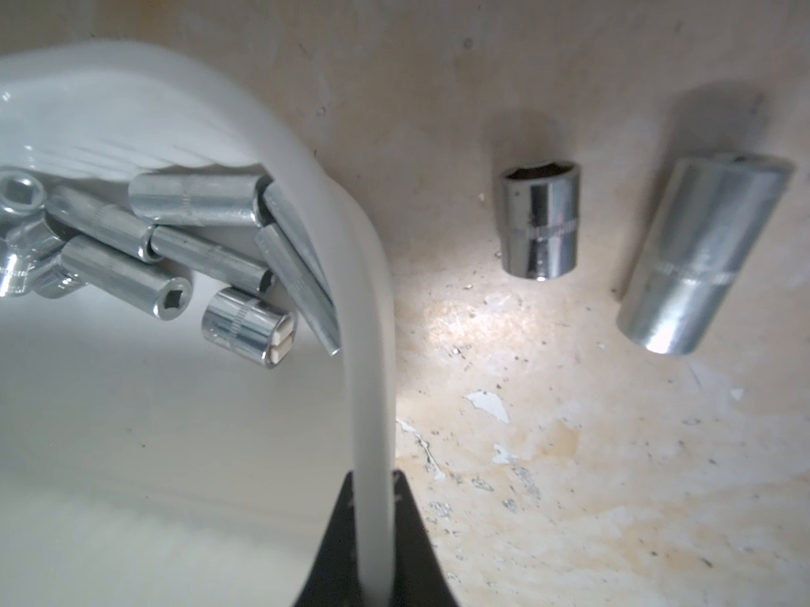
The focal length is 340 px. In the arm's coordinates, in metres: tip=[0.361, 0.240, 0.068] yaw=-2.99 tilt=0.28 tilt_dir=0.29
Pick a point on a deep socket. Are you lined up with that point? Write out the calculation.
Deep socket: pixel (699, 252)
Spot straight below the gripper: (403, 360)
Offset right in the picture ~ 0.071 m
Offset up in the picture ~ 0.061 m
Picture right, in the arm's axes = (cos(yaw), sin(yaw)) = (cos(-2.99), sin(-2.99)) = (-0.989, -0.151)
Picture up, in the arm's axes = (-sin(yaw), cos(yaw)) = (0.151, -0.989)
Move = offset right * picture right + offset up * picture up = 0.071 * (-0.989, -0.151) + 0.061 * (0.151, -0.989) = (-0.061, -0.071) m
Target = tip + move = (0.361, 0.240) + (-0.061, -0.071) = (0.300, 0.169) m
Distance to move = sqrt((-0.061)**2 + (-0.071)**2) = 0.094 m
Lined up (within 0.02 m)? 0.094 >= 0.02, so no
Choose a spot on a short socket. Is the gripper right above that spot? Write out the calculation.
Short socket: pixel (539, 226)
Spot straight below the gripper: (403, 360)
Offset right in the picture ~ 0.035 m
Offset up in the picture ~ 0.063 m
Picture right, in the arm's axes = (cos(yaw), sin(yaw)) = (cos(-2.99), sin(-2.99)) = (-0.989, -0.151)
Picture up, in the arm's axes = (-sin(yaw), cos(yaw)) = (0.151, -0.989)
Move = offset right * picture right + offset up * picture up = 0.035 * (-0.989, -0.151) + 0.063 * (0.151, -0.989) = (-0.025, -0.068) m
Target = tip + move = (0.361, 0.240) + (-0.025, -0.068) = (0.336, 0.172) m
Distance to move = sqrt((-0.025)**2 + (-0.068)**2) = 0.072 m
Lined up (within 0.02 m)? 0.072 >= 0.02, so no
